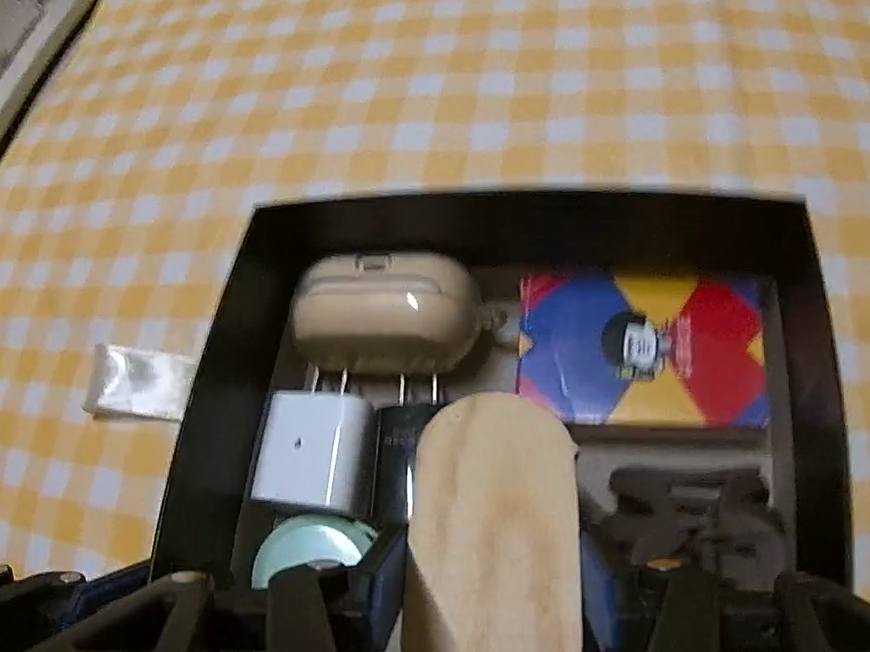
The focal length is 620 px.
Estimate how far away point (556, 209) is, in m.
0.21
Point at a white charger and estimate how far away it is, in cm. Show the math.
Position in the image: (314, 462)
Endpoints: (308, 510), (324, 390)
Size in the image = sqrt((324 - 308)^2 + (510 - 390)^2) = 121 px
Real size ≈ 4.4 cm
Depth = focal length * real size / size in the image = 620 * 4.4 / 121 = 22.5 cm
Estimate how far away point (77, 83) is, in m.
0.37
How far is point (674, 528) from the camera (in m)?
0.17
